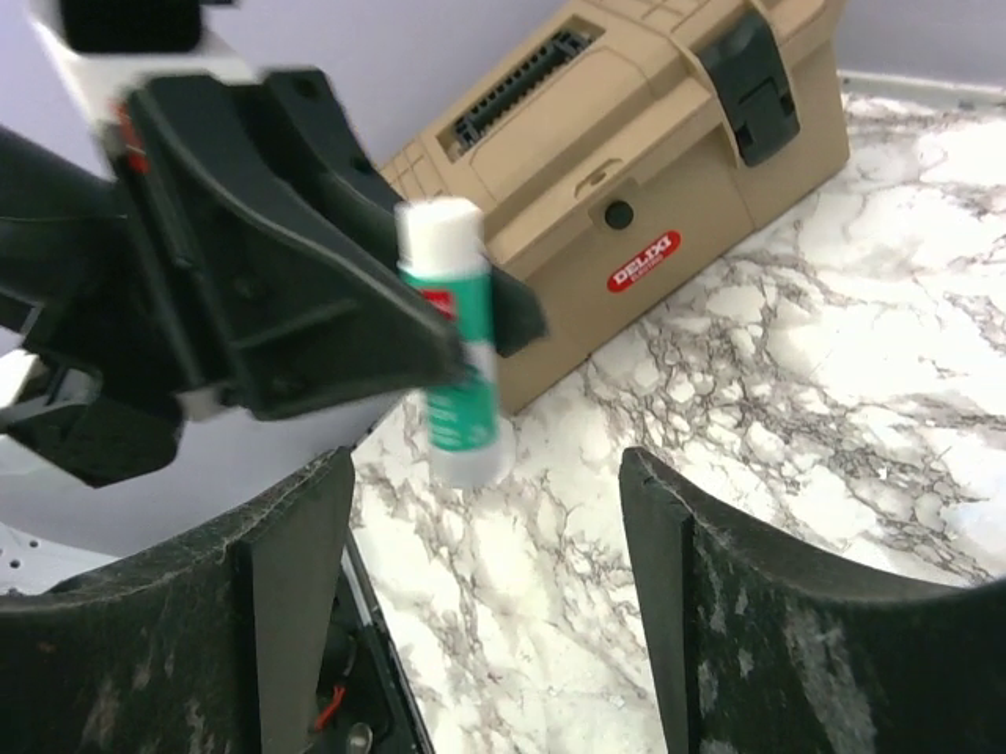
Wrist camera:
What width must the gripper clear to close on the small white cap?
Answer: 0.02m.
